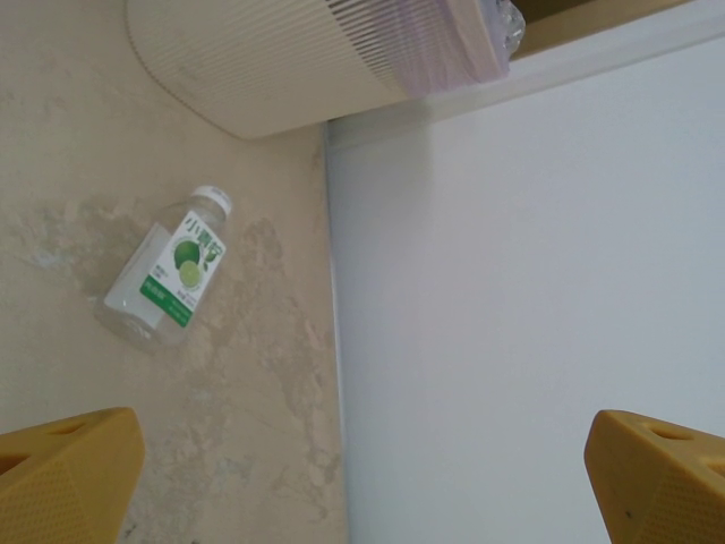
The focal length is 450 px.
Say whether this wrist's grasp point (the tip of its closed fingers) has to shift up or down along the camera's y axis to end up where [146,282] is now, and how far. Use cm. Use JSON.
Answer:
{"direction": "up", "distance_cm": 2.4}

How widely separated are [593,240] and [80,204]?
1.979ft

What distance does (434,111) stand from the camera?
2.471ft

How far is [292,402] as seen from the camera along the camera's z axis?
0.55 metres

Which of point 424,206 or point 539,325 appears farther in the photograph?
point 424,206

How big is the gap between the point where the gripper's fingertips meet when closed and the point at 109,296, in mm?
321

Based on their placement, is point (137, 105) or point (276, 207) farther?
point (276, 207)

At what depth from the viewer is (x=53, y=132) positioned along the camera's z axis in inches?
13.23

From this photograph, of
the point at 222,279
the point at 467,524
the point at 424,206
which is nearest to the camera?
the point at 222,279

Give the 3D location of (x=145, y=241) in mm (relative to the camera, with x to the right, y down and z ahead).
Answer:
(-180, -23, 374)

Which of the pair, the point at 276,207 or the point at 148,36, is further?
the point at 276,207

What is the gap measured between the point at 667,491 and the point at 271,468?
491 mm

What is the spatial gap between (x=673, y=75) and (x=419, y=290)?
1.502 feet

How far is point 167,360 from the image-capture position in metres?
0.40

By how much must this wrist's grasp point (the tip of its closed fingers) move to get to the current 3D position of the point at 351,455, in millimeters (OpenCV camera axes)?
(-14, 270, 635)

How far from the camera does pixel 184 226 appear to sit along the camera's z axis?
383 mm

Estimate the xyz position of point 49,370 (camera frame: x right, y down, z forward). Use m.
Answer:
(-0.217, 0.070, 0.310)

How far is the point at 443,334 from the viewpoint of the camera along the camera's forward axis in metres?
0.69

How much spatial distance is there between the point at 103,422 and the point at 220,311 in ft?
1.29

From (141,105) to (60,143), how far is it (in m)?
0.10

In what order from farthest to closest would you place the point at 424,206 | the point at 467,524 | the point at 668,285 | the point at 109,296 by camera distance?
1. the point at 424,206
2. the point at 467,524
3. the point at 668,285
4. the point at 109,296

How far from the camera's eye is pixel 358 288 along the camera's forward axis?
30.19 inches

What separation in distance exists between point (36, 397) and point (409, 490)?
0.54 metres

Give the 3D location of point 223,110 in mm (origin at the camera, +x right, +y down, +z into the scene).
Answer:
(-141, -165, 461)

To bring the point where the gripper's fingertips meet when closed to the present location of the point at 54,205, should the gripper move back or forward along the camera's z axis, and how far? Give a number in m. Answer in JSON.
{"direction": "forward", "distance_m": 0.235}

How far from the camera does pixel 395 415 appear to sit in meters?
0.70

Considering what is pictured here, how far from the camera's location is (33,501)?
6.6cm
